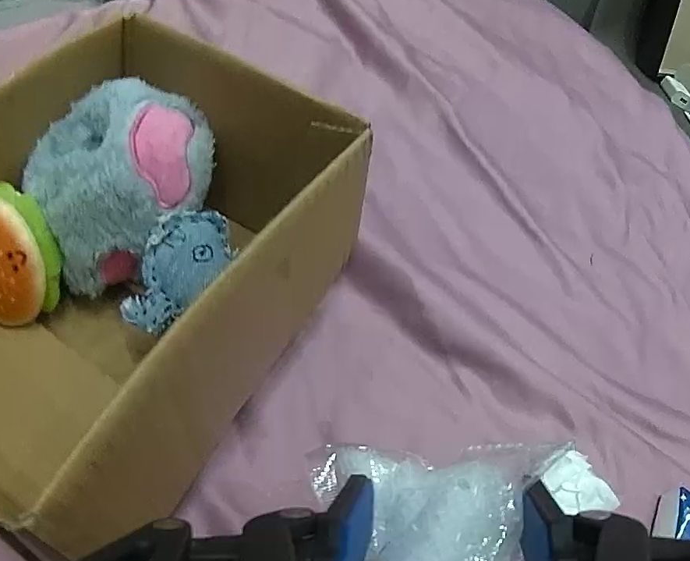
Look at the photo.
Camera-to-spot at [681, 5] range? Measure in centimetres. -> 60.6
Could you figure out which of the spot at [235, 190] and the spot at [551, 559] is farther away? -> spot at [235, 190]
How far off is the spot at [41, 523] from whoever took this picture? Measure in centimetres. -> 12.0
